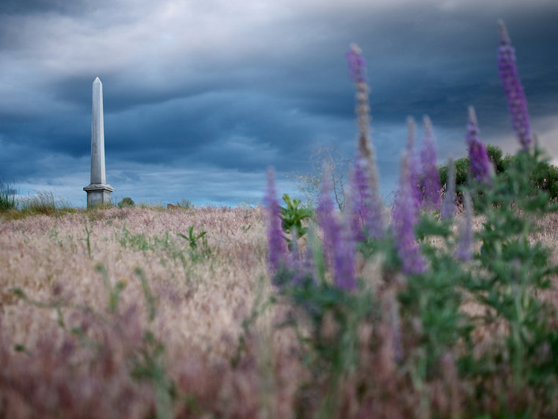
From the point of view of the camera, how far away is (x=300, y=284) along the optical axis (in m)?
2.49

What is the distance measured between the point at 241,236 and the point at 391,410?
5.25 metres

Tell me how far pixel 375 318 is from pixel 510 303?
3.47ft

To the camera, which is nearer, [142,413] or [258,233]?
[142,413]

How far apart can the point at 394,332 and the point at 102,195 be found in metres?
17.7

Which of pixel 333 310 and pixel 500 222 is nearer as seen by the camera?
pixel 333 310

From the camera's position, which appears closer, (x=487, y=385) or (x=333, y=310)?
(x=333, y=310)

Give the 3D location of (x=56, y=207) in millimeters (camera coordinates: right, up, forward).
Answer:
(-6873, 72, 14116)

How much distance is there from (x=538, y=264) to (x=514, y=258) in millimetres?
194

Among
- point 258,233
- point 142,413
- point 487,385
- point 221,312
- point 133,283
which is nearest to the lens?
point 142,413

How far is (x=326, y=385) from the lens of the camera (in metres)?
2.09

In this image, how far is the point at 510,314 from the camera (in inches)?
99.7

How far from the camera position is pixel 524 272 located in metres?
2.40

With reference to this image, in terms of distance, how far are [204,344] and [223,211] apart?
31.9 feet

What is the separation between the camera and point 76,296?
362cm

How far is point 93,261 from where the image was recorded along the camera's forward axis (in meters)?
4.97

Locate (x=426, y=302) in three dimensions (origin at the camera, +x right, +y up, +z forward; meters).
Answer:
(0.65, -0.41, 2.05)

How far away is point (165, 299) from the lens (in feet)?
12.1

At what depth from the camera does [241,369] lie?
2327mm

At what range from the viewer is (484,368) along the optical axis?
242 cm

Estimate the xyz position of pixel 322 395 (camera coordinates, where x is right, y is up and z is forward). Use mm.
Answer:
(192, -823, 2045)

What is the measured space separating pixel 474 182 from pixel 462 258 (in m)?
0.64

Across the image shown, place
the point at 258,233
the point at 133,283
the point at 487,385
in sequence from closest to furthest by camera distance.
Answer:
1. the point at 487,385
2. the point at 133,283
3. the point at 258,233
